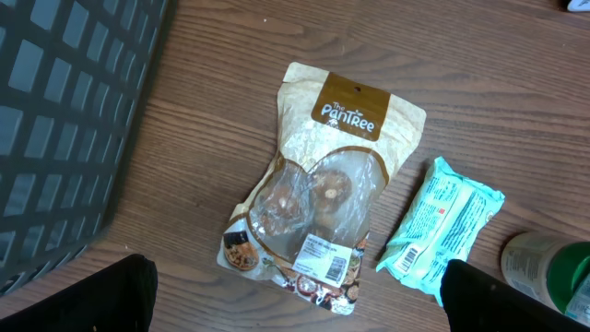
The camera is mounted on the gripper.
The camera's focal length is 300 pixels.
Q1. If the goal is to get the green packet at column 455, row 204 nearer the photo's vertical midline, should I tap its left or right side?
A1. right

Q2. After a horizontal flip (left swapped with right), which half of the image would the part of the grey basket at column 78, row 55 be in, right or left?
A2. right

Q3. Is there more horizontal room between the grey basket at column 78, row 55 and the right edge of the photo than between it and the left edge?
A3. yes

